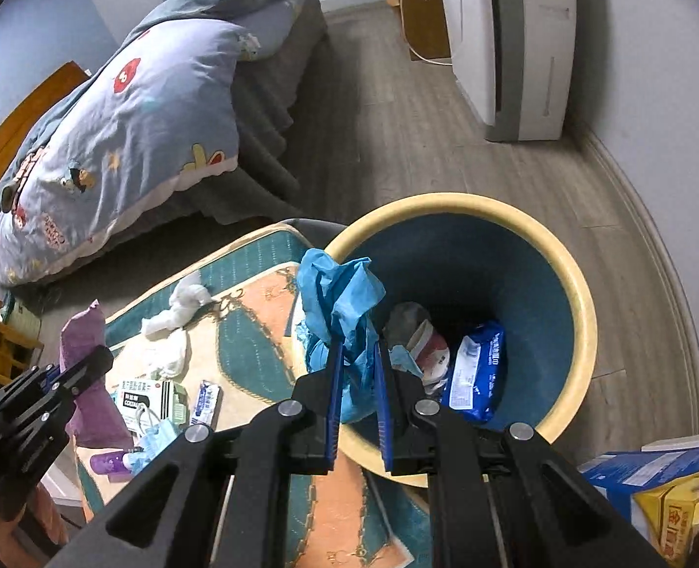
### Which is nearer in depth, the crumpled blue wad at [338, 295] or the blue-and-white packet at [478, 375]?
Options: the crumpled blue wad | the blue-and-white packet
the crumpled blue wad

### Which one is farther, camera-wise: pixel [452, 361] or pixel [189, 382]?
Options: pixel [189, 382] | pixel [452, 361]
pixel [452, 361]

### Could you estimate how far pixel [220, 231] is from the camera?
Options: 3239 millimetres | 6723 millimetres | 1561 millimetres | 752 millimetres
752 millimetres

### How far is pixel [246, 371] from me, looking through this camera?
Options: 283 millimetres | 144 millimetres | 554 millimetres
283 millimetres

### At what distance from the camera does pixel [116, 251] appear?
Options: 442 millimetres | 215 millimetres | 908 millimetres
908 millimetres

### How far is pixel [577, 355] from me, looking through this camera?
Options: 395 millimetres | 182 millimetres | 582 millimetres | 268 millimetres
182 millimetres

